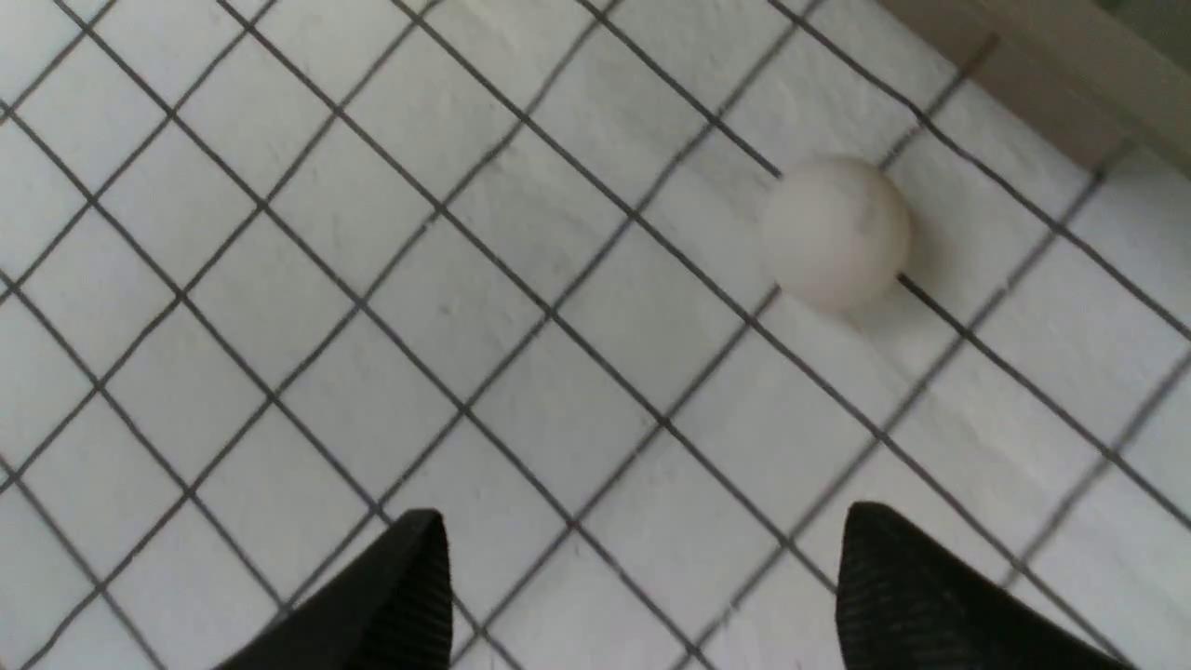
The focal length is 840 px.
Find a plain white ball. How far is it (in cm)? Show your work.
Location: (837, 215)
Edge pixels: (836, 156), (836, 310)
Size in pixels = 310 - 156 = 154 px
True size ≈ 4.2 cm
Distance = focal length * true size / size in pixels = 840 * 4.2 / 154 = 22.9 cm
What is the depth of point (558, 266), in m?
0.265
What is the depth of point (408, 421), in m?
0.264
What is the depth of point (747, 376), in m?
0.251
